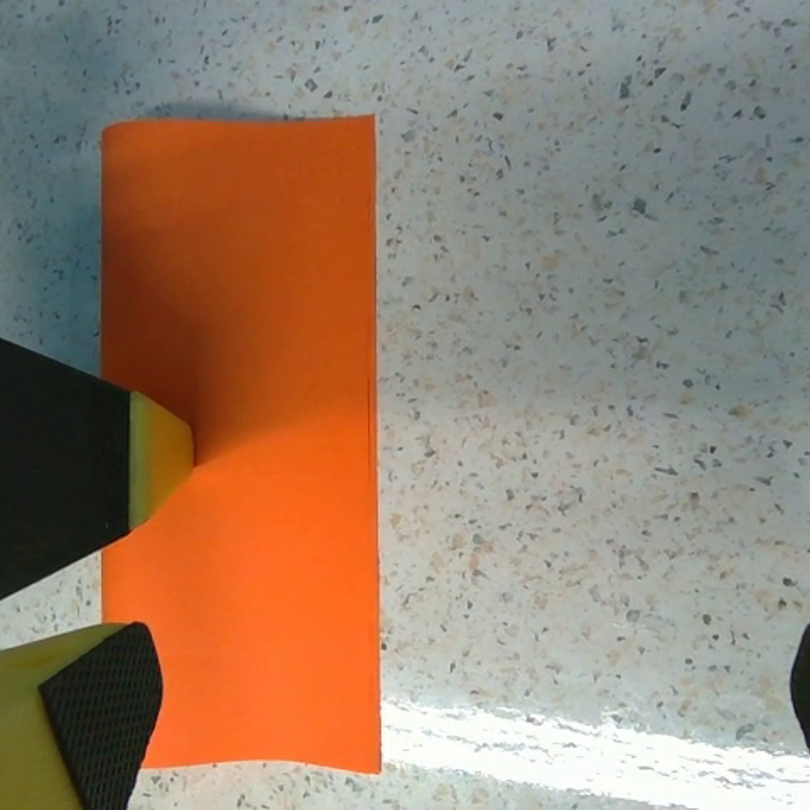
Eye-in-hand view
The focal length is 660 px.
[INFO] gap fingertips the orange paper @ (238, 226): 0.17 meters
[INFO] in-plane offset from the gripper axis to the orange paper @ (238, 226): 0.08 meters to the left; 0.03 meters up
